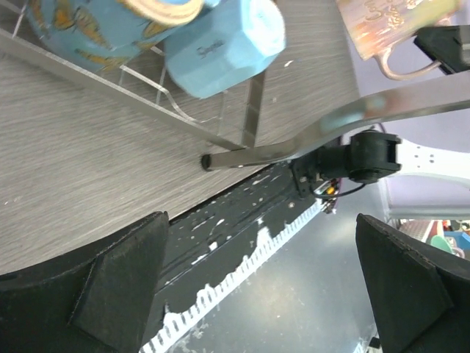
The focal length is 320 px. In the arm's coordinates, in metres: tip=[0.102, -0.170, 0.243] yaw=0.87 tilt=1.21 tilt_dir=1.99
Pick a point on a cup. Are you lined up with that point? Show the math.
Cup: at (96, 32)
Spot straight below the gripper: (76, 217)
Gap right in the image ≈ -0.035 m, after correcting for the viewing angle (in raw pixels, the point is right of the landing spot)
Gap up in the image ≈ 0.127 m
Image right, in the arm's axes = (cos(yaw), sin(yaw)) = (cos(0.87), sin(0.87)) = (0.645, 0.764)
Image up, in the arm's axes = (-sin(yaw), cos(yaw)) = (-0.764, 0.645)
Move = gap right × image right + gap up × image up = -0.035 × (0.645, 0.764) + 0.127 × (-0.764, 0.645) = (-0.120, 0.055) m
New position = tip + move = (0.102, -0.170) + (-0.120, 0.055) = (-0.018, -0.115) m
Length of the move = √((-0.120)² + 0.055²) = 0.132 m
Lined up (within 0.02 m)? 0.132 ≥ 0.02, so no
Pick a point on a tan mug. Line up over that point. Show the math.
Tan mug: at (384, 22)
Spot straight below the gripper: (76, 217)
Gap right in the image ≈ 0.214 m
Gap up in the image ≈ 0.212 m
Image right, in the arm's axes = (cos(yaw), sin(yaw)) = (cos(0.87), sin(0.87)) = (0.645, 0.764)
Image up, in the arm's axes = (-sin(yaw), cos(yaw)) = (-0.764, 0.645)
Move = gap right × image right + gap up × image up = 0.214 × (0.645, 0.764) + 0.212 × (-0.764, 0.645) = (-0.024, 0.300) m
New position = tip + move = (0.102, -0.170) + (-0.024, 0.300) = (0.078, 0.130) m
Length of the move = √((-0.024)² + 0.300²) = 0.301 m
Lined up to begin with (within 0.02 m)? 0.301 ≥ 0.02, so no
